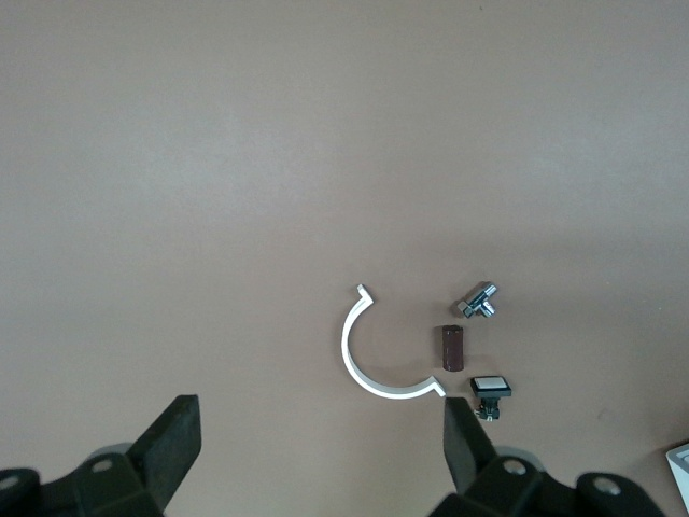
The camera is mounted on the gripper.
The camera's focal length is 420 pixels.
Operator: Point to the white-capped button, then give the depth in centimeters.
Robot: [490, 389], 60cm
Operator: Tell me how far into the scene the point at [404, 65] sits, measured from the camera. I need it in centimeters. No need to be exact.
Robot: 56
